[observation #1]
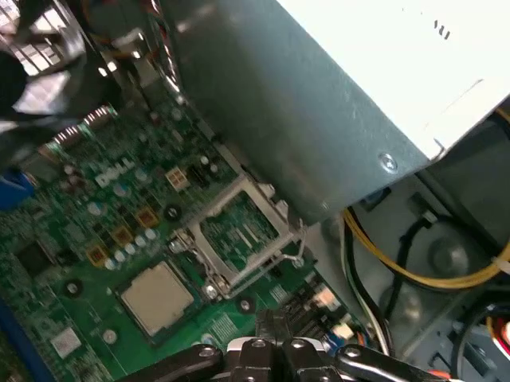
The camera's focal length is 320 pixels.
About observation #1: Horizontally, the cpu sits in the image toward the left.
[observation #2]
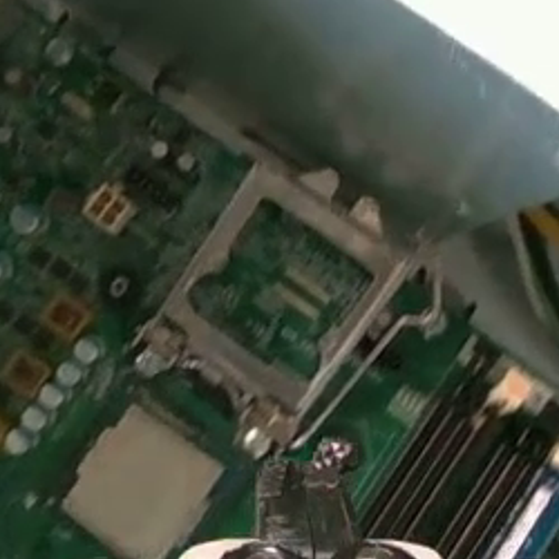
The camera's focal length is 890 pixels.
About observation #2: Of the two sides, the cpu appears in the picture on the left.
